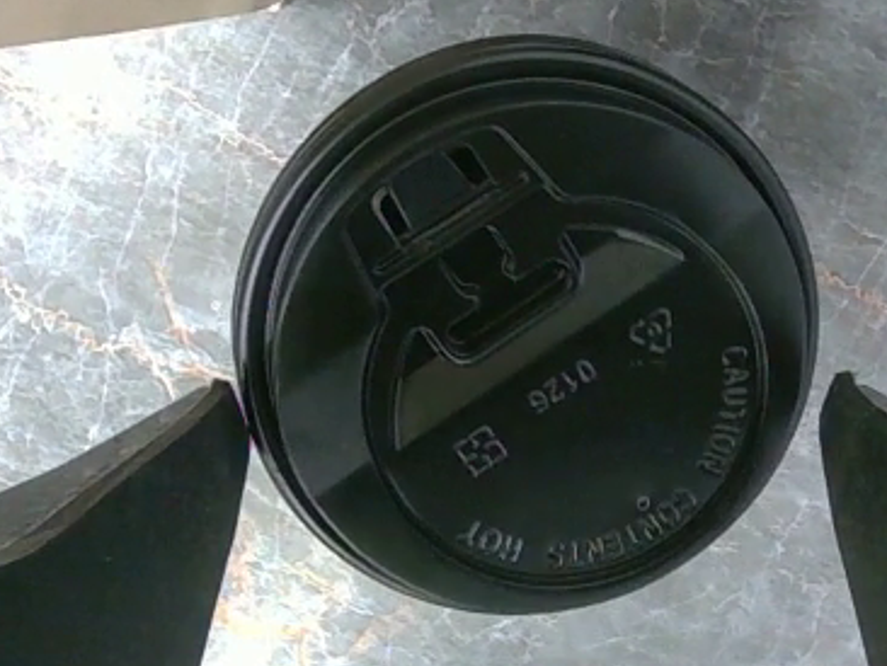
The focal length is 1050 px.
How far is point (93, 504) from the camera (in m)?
0.099
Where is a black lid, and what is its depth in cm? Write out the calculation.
Pixel: (529, 303)
Edges: (319, 531), (728, 121)
Size in pixels = √((728 - 319)² + (531 - 121)²) = 579 px
Actual size ≈ 8.1 cm
Distance = focal length × actual size / size in pixels = 1050 × 8.1 / 579 = 14.7 cm
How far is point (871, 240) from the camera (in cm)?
25.5
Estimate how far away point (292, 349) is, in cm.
14.0
